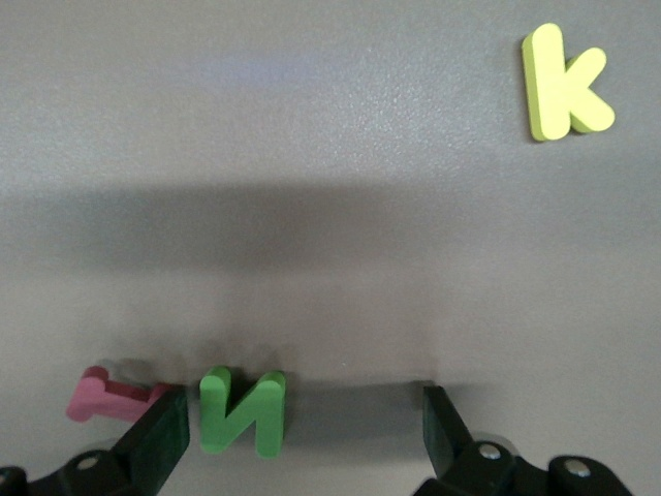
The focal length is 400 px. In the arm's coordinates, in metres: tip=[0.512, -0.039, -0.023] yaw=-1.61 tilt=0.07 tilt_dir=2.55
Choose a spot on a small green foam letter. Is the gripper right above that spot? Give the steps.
Small green foam letter: pixel (260, 407)
Where the gripper would land: (306, 395)
Gap right in the picture ≈ -0.014 m
Gap up in the picture ≈ 0.008 m (measured in the arm's xy plane; from this camera angle, the point appears below the landing spot)
Picture right, in the arm's axes = (cos(yaw), sin(yaw)) = (cos(-1.61), sin(-1.61)) = (-0.039, -0.999)
Picture up, in the arm's axes = (-sin(yaw), cos(yaw)) = (0.999, -0.039)
Move = gap right × picture right + gap up × picture up = -0.014 × (-0.039, -0.999) + 0.008 × (0.999, -0.039) = (0.009, 0.014) m
Target = tip + move = (0.512, -0.039) + (0.009, 0.014) = (0.521, -0.025) m
Length of the move = √(0.009² + 0.014²) = 0.017 m
Lined up (within 0.02 m)? 0.017 < 0.02, so yes
